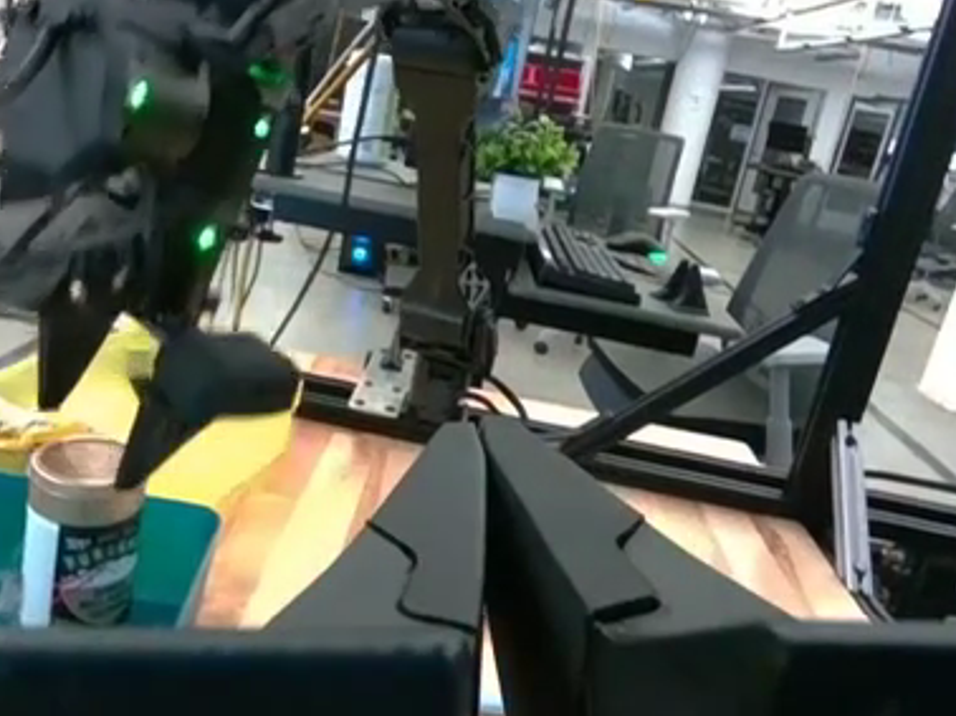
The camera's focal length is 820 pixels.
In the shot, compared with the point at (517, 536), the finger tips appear higher.
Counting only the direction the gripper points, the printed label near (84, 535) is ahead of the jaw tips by 0.249m.
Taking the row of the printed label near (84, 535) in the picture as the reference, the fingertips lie above it.
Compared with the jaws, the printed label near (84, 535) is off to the left.
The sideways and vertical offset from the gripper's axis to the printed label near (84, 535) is 0.169m to the left and 0.192m down.
